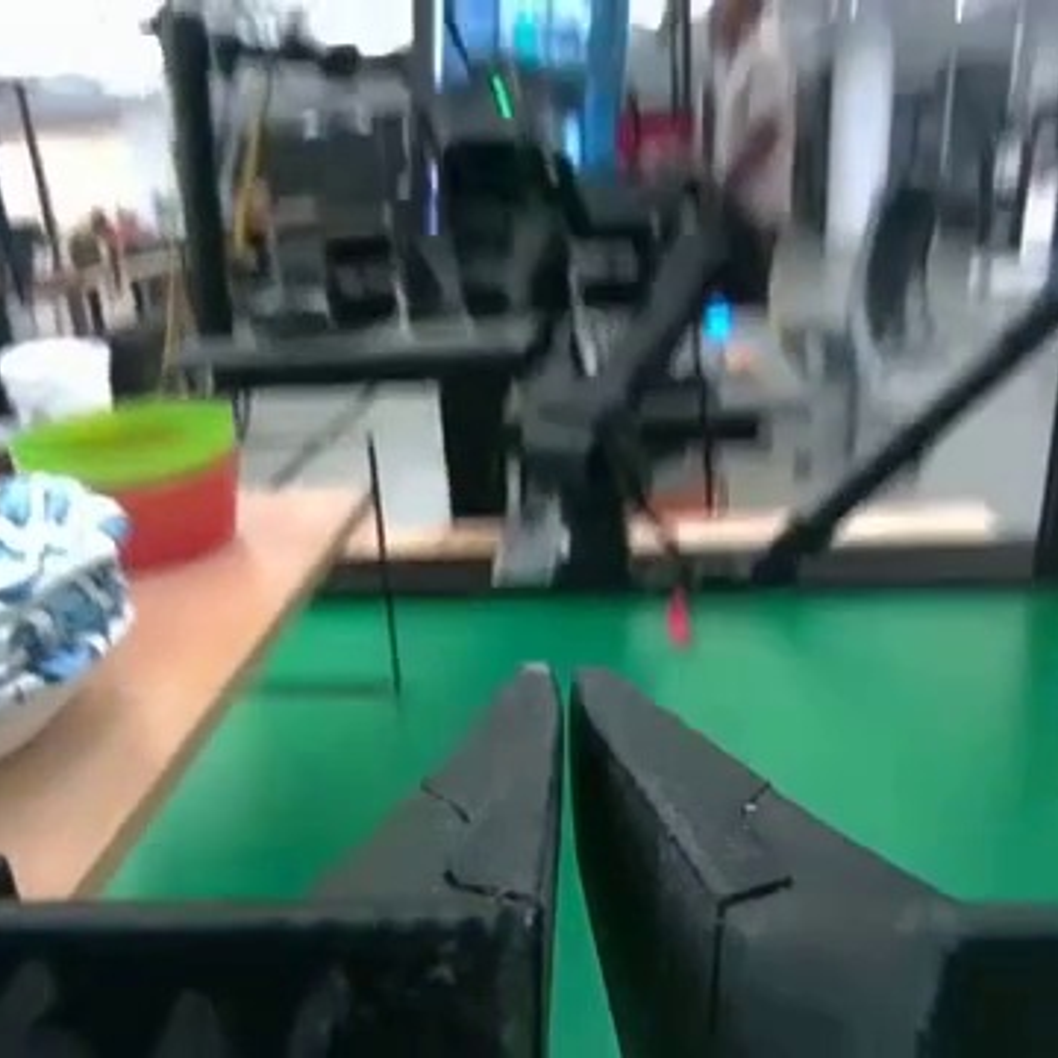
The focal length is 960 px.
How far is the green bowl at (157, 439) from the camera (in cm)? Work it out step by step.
Actual size ~ 10.6 cm
Edges: (36, 469), (232, 420)
Size in pixels = sqrt((232 - 36)**2 + (469 - 420)**2) = 202 px
Distance = focal length * actual size / size in pixels = 960 * 10.6 / 202 = 50.4 cm
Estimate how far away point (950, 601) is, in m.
0.719
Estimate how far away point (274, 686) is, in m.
0.678
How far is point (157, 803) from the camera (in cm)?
32.3
